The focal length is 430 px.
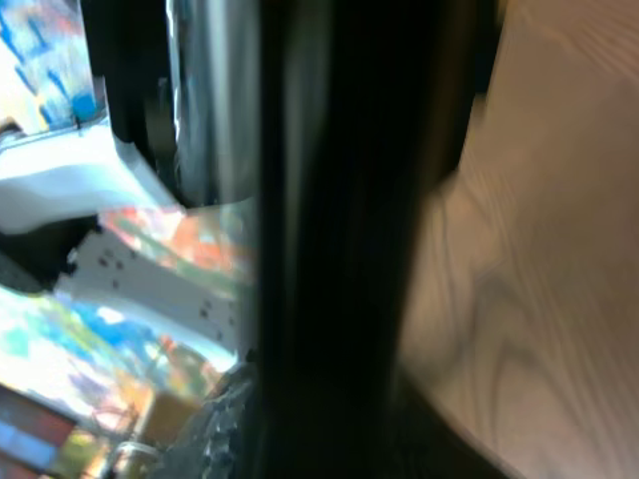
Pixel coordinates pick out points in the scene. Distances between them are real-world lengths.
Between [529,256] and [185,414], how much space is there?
4.749 feet

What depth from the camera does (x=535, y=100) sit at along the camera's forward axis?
556 mm

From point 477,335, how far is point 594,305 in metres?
0.113

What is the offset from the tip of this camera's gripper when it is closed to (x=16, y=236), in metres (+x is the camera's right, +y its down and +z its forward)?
(-0.240, -0.037, 0.240)

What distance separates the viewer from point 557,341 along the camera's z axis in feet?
1.181

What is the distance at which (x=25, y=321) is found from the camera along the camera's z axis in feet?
4.568

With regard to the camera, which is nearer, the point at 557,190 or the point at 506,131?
the point at 557,190

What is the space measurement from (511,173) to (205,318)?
15.22 inches

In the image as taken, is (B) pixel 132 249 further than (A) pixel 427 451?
Yes

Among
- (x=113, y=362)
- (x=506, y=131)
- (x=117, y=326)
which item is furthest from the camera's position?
(x=113, y=362)

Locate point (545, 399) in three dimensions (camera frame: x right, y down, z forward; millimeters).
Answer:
(175, 125, 341)

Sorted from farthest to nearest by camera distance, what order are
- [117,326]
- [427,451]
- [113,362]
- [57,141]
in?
[113,362] > [117,326] > [57,141] > [427,451]

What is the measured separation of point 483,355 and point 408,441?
0.383 metres

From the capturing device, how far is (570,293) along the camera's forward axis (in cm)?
37.2

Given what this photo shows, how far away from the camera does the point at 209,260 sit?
3.707 feet

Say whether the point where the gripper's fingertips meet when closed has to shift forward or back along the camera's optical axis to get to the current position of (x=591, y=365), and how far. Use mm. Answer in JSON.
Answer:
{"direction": "forward", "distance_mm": 232}

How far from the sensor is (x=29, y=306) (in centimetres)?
135.4

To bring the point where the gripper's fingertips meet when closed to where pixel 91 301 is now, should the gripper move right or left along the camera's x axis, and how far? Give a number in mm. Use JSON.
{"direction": "left", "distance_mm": 200}

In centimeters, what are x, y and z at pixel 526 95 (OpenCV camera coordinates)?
(27.4, -19.2, 58.2)

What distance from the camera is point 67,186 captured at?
28.0 cm

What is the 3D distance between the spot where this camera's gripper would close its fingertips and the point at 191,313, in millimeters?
342

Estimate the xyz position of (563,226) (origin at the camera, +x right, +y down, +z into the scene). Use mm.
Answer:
(229, -12, 414)

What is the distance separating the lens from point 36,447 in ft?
4.824

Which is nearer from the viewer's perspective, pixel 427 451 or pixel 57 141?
pixel 427 451

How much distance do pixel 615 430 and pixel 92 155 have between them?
380 mm

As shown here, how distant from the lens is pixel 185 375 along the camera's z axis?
151.1cm
